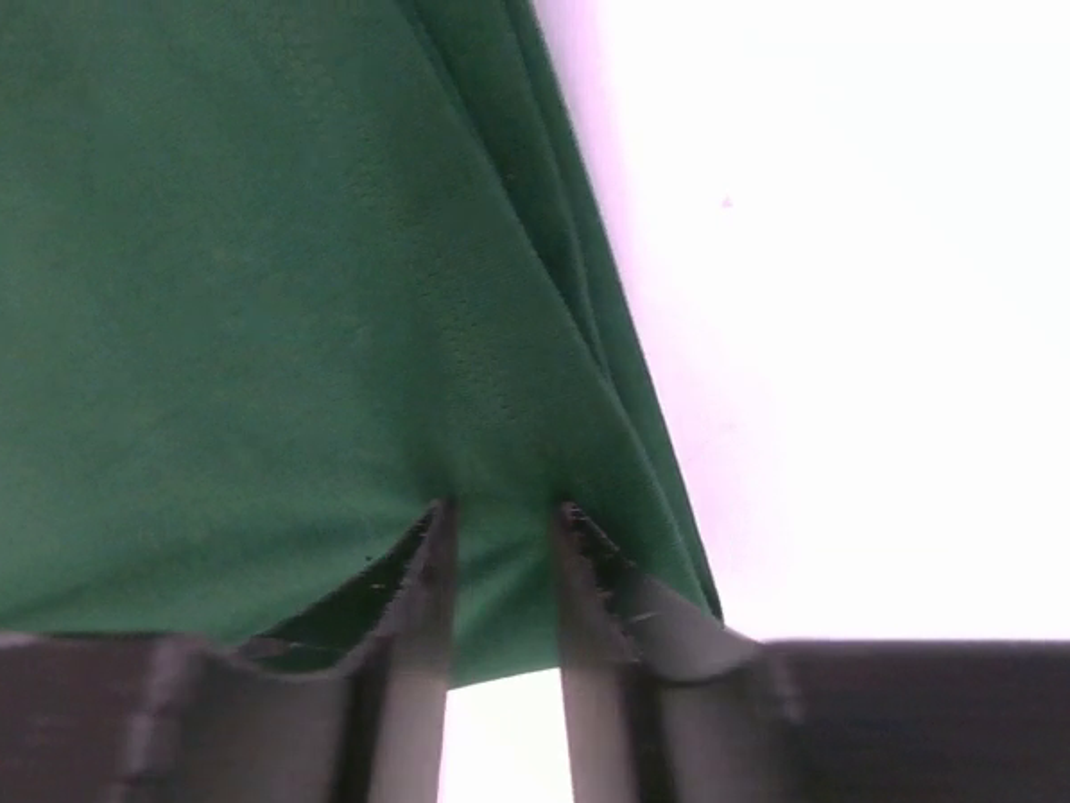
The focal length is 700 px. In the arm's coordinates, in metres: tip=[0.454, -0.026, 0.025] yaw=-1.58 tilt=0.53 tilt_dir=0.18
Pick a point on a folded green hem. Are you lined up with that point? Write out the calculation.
Folded green hem: at (284, 321)
Spot straight below the gripper: (508, 514)
Offset right in the picture ~ -0.044 m
Offset up in the picture ~ 0.041 m
Picture right, in the arm's axes = (cos(yaw), sin(yaw)) = (cos(-1.58), sin(-1.58)) = (-0.009, -1.000)
Picture up, in the arm's axes = (-sin(yaw), cos(yaw)) = (1.000, -0.009)
Move = offset right * picture right + offset up * picture up = -0.044 * (-0.009, -1.000) + 0.041 * (1.000, -0.009) = (0.041, 0.044) m
Target = tip + move = (0.454, -0.026) + (0.041, 0.044) = (0.495, 0.018) m
Distance to move = sqrt(0.041**2 + 0.044**2) = 0.060 m
Lined up (within 0.02 m)? 0.060 >= 0.02, so no
